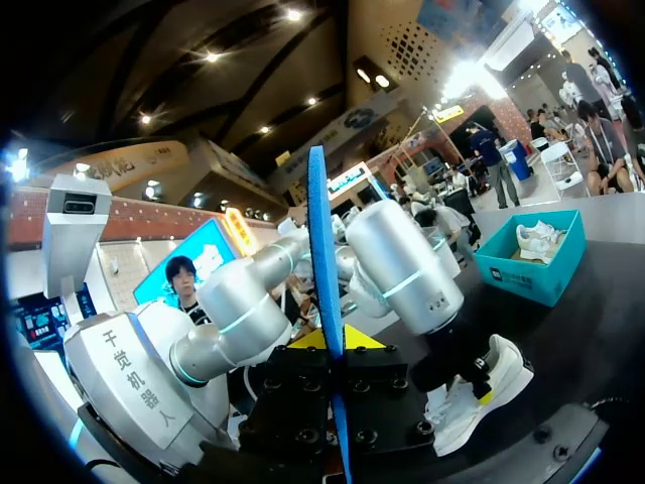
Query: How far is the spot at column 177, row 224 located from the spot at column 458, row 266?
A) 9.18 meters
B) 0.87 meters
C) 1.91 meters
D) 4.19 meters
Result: D)
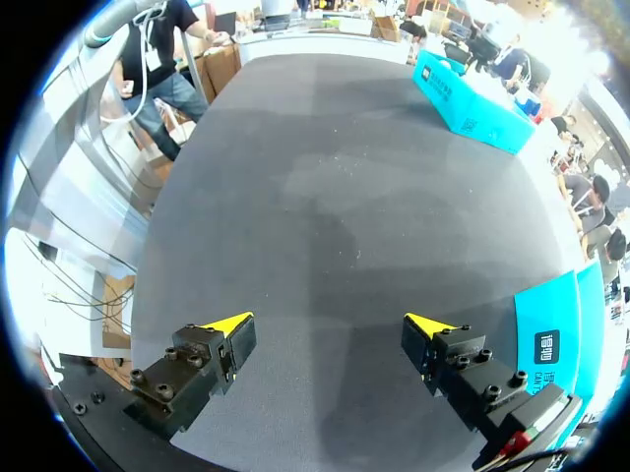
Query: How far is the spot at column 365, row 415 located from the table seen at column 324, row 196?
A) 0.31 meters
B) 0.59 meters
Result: A)
